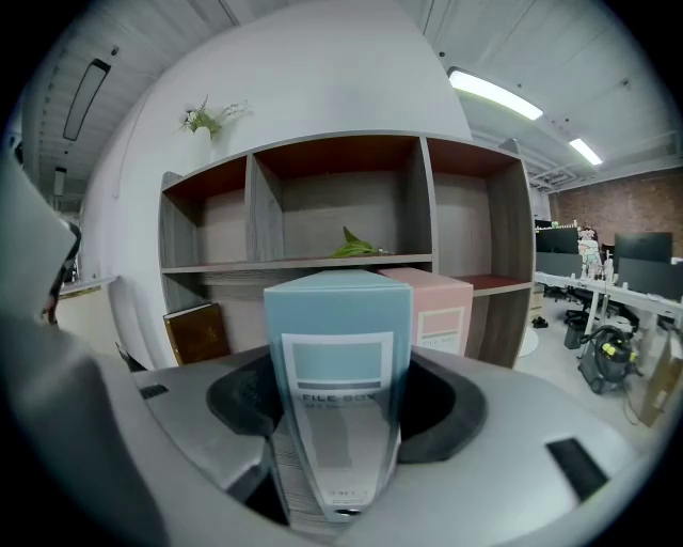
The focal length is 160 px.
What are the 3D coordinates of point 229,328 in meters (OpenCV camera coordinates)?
(-0.360, 0.193, 0.418)

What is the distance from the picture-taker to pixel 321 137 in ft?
0.745

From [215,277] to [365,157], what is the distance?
0.501 meters

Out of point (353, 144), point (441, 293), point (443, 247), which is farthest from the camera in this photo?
point (443, 247)

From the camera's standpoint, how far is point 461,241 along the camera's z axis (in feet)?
1.160

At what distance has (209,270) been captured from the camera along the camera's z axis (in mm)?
262

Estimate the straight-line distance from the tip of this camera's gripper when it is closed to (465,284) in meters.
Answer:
0.120

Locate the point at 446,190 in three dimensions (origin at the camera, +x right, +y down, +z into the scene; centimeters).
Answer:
(25.3, -19.1, 34.4)

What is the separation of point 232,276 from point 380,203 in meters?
0.430

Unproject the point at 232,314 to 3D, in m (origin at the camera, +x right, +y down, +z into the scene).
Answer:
(-0.342, 0.144, 0.413)

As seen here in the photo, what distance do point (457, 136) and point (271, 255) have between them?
0.593m

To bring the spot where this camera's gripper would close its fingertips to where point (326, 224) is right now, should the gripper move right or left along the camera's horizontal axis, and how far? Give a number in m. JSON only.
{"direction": "left", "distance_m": 0.040}

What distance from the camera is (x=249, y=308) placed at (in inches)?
16.05

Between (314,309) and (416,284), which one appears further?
(416,284)

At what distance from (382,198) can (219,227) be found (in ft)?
1.513

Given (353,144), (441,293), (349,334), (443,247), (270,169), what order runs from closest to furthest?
(349,334) < (441,293) < (353,144) < (270,169) < (443,247)

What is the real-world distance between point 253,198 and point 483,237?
544 mm

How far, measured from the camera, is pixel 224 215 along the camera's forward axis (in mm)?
388

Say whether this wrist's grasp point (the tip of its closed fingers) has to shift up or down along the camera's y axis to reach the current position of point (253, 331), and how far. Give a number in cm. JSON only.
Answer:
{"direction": "down", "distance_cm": 13.8}

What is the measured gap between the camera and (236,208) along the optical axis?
1.262 feet

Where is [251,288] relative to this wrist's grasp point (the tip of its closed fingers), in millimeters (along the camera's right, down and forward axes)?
(-252, 9, 295)

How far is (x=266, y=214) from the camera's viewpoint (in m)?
0.302

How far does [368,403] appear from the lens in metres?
0.057

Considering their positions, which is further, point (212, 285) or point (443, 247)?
point (212, 285)

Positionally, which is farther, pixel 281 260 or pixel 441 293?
pixel 281 260

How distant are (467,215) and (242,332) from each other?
2.337 feet

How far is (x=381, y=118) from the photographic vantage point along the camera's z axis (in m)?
0.340
